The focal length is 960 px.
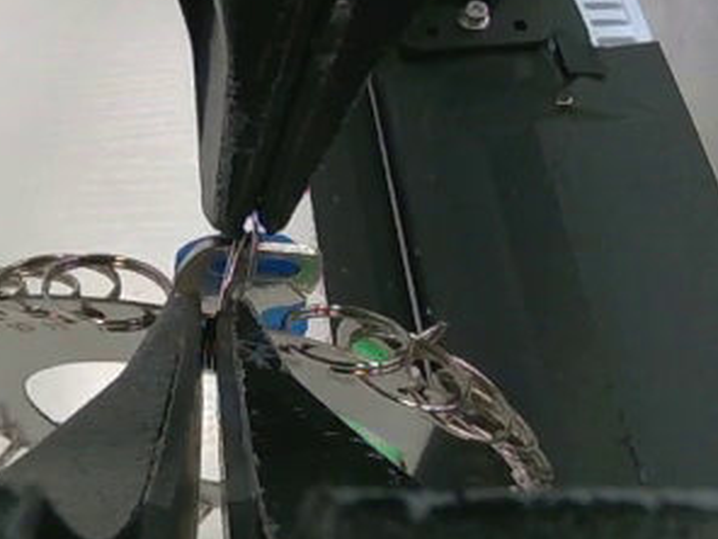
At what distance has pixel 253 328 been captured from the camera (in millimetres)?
128

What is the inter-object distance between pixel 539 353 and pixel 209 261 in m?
0.238

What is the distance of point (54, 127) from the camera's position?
0.386 metres

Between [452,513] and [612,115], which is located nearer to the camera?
[452,513]

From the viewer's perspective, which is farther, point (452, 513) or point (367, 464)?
point (367, 464)

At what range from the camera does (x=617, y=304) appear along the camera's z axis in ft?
1.247

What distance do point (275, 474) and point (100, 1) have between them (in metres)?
0.383

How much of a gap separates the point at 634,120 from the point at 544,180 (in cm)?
5.2

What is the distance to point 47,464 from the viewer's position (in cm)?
8.1

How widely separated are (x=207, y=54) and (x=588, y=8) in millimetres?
347

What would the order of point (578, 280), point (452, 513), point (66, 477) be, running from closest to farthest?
point (452, 513)
point (66, 477)
point (578, 280)

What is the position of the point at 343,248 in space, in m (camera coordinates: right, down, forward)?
(-0.007, -0.009, 0.383)

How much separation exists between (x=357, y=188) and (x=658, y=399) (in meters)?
0.138

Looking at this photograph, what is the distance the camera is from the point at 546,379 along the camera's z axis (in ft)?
1.191

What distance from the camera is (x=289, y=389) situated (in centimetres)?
10.5

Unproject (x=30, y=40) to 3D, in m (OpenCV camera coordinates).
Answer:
(-0.146, -0.102, 0.405)

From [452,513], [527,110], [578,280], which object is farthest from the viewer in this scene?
[527,110]

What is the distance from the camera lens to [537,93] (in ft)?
1.382

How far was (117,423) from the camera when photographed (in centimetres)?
9.2

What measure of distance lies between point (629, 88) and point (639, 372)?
0.131 m

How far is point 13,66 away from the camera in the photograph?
1.304 ft

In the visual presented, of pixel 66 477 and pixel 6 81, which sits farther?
pixel 6 81

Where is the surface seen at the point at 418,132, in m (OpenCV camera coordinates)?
(0.024, -0.058, 0.406)
